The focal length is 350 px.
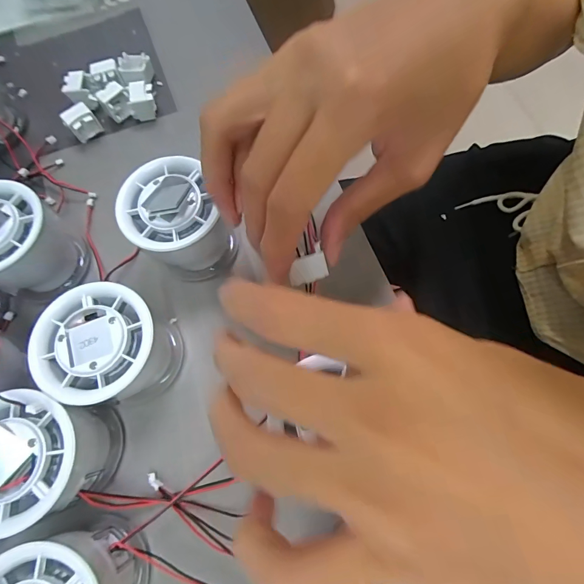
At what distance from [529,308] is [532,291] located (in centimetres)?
1.7

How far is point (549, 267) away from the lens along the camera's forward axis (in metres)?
0.324

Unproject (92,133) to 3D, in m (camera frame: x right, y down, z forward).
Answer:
(-0.154, -0.122, 0.272)

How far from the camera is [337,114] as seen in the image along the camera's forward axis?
11.5cm

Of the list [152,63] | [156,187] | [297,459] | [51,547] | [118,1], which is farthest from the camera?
[118,1]

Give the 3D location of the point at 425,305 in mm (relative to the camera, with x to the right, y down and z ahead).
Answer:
(147, 15, 389)

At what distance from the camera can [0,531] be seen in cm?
14.4

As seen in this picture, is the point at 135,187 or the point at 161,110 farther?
the point at 161,110

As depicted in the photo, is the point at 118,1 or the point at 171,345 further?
the point at 118,1

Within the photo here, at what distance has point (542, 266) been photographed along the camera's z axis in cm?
32.9

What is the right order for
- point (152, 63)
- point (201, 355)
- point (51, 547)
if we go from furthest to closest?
point (152, 63), point (201, 355), point (51, 547)

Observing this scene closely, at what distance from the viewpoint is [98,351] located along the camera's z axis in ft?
0.541

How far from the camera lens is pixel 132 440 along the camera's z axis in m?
0.200

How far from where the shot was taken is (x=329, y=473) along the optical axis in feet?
0.307

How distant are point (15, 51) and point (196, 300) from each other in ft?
0.928

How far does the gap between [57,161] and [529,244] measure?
0.415 meters

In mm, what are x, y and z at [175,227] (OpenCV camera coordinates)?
(-62, -34, 186)

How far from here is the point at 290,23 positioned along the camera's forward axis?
3.450 feet

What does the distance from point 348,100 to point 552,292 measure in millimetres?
308

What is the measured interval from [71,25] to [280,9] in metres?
0.891

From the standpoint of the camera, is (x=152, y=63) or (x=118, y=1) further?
(x=118, y=1)

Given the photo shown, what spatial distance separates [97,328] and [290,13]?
3.909ft

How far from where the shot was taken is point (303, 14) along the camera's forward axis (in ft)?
3.505
